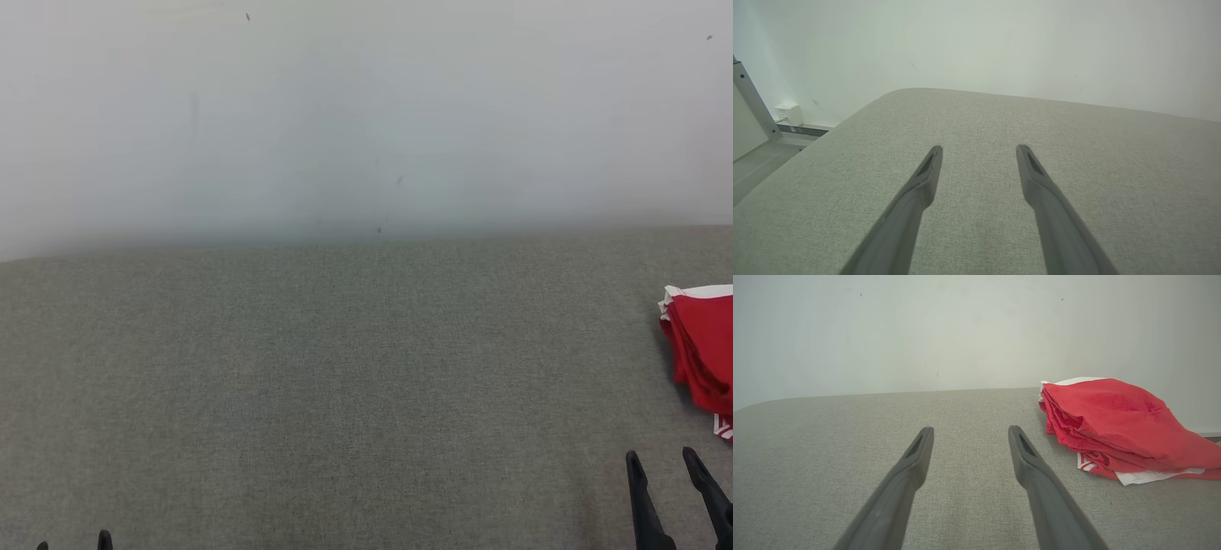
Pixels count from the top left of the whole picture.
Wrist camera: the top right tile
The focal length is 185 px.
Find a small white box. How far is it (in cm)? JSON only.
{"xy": [787, 113], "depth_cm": 74.7}
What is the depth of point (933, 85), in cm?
66.7
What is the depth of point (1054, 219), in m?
0.067
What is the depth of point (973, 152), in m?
0.267
